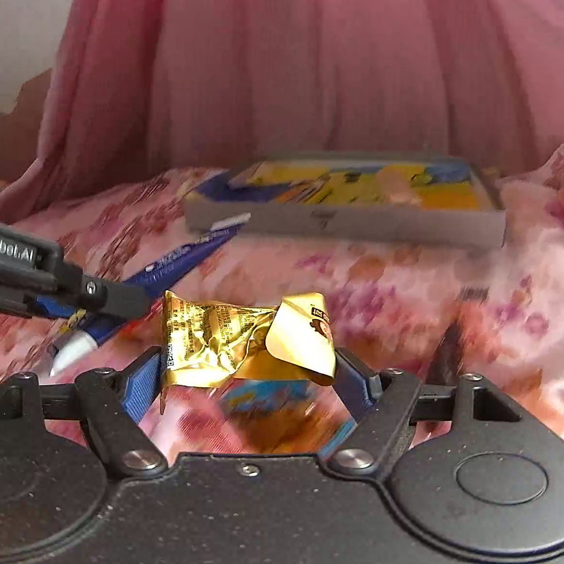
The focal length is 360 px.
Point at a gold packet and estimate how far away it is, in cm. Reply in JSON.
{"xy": [216, 343], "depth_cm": 12.7}
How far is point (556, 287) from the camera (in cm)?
23.4
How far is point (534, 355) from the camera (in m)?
0.212
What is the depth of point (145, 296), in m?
0.179
